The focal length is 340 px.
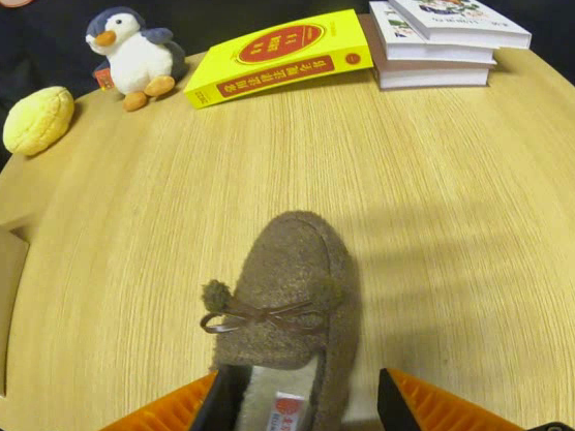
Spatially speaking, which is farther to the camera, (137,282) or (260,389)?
(137,282)

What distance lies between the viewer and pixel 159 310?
28.7cm

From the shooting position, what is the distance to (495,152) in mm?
299

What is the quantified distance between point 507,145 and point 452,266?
179mm

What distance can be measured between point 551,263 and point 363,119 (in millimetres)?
261

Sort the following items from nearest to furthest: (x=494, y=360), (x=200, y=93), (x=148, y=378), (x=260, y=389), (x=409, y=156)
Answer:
1. (x=260, y=389)
2. (x=494, y=360)
3. (x=148, y=378)
4. (x=409, y=156)
5. (x=200, y=93)

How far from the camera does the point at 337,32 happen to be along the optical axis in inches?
15.92

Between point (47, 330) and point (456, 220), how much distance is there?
0.458 meters

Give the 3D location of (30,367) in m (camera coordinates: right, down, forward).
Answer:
(-0.313, 0.199, 0.279)

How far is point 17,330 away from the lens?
316 millimetres

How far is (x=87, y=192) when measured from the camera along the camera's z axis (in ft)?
1.395

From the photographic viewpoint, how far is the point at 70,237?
38.3 centimetres

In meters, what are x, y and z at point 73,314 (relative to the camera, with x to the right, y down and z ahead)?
(-0.240, 0.121, 0.309)

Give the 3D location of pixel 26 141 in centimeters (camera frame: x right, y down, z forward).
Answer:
(-51.6, -18.2, 51.1)

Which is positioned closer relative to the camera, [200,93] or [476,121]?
[476,121]

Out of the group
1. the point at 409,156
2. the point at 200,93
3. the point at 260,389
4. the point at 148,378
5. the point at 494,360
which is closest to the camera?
the point at 260,389

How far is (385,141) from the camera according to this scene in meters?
0.339

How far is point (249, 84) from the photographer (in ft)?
1.382

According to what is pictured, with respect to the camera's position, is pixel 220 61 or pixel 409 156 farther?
pixel 220 61

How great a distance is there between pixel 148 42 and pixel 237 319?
1.761 ft

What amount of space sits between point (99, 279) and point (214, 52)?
437mm

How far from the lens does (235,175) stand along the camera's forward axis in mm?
363

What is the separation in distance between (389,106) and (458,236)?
0.200 m
